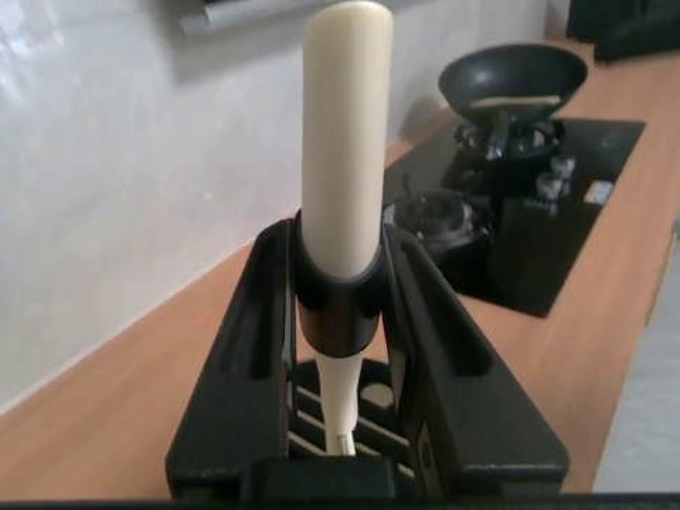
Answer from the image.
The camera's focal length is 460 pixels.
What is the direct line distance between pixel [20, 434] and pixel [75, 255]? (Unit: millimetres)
221 millimetres
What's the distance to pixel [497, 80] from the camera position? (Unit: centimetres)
109.1 centimetres
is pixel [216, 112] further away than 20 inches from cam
yep
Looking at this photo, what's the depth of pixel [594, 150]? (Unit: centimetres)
91.5 centimetres
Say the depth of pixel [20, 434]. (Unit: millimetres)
494 millimetres
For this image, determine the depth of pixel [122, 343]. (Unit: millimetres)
612 millimetres
